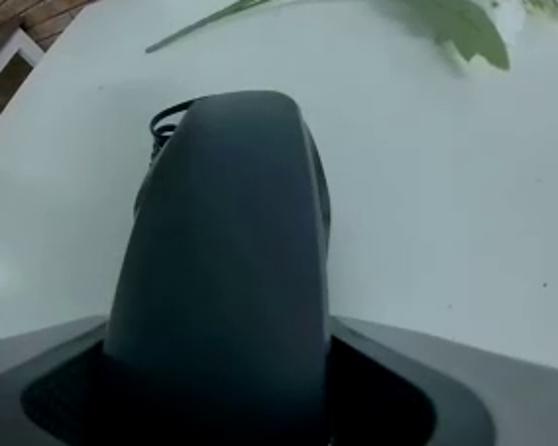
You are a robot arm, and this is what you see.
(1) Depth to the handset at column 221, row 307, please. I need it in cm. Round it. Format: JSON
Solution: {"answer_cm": 7}
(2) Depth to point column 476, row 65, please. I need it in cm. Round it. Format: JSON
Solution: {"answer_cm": 13}
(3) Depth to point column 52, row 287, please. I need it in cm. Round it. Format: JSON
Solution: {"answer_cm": 15}
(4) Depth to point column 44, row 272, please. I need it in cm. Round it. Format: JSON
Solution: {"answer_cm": 16}
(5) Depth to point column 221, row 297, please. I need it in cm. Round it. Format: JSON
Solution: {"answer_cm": 8}
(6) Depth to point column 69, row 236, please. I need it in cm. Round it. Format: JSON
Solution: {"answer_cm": 16}
